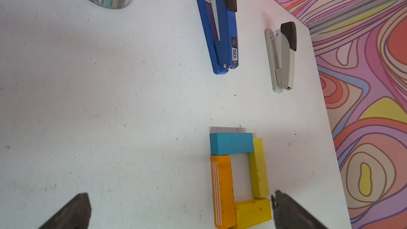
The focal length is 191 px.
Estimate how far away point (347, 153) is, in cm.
62.3
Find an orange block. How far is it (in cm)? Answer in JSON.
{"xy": [222, 189], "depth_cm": 25.9}
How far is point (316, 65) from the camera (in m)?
0.651
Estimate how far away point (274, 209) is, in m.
0.094
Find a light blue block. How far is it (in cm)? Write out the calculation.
Position in the image: (231, 143)
Opposite edges: (231, 133), (232, 153)
Size in the image = √((232 - 231)² + (153 - 133)²) = 20 px
True size ≈ 2.8 cm
Distance from the camera = focal length × true size / size in the image = 191 × 2.8 / 20 = 26.7 cm
